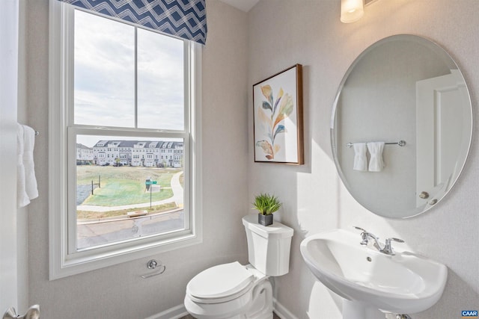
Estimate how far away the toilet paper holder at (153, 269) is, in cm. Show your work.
Edges: (140, 277), (165, 265)
True span ≈ 20.5 cm
Span in pixels = √((165 − 140)² + (277 − 265)²) = 28 px
Focal length ≈ 220 px
Depth = focal length × true span / span in pixels = 220 × 20.5 / 28 = 161.1 cm
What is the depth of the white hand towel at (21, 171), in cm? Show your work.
Edges: (18, 123), (24, 207)
True span ≈ 37.7 cm
Span in pixels = √((24 − 18)² + (207 − 123)²) = 84 px
Depth = focal length × true span / span in pixels = 220 × 37.7 / 84 = 98.7 cm
